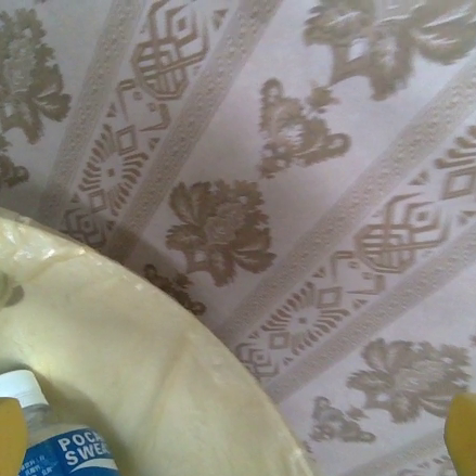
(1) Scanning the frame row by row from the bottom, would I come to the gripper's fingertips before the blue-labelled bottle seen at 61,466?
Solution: No.
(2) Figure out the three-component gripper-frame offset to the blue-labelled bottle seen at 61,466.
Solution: Left: 3.0 in, then down: 3.6 in, then forward: 2.3 in.
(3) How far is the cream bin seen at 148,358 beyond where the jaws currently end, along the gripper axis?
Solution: About 3.2 in.
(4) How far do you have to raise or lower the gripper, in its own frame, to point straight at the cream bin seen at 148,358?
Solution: Down: 2.0 in.
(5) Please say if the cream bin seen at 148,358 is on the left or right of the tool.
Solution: Left.
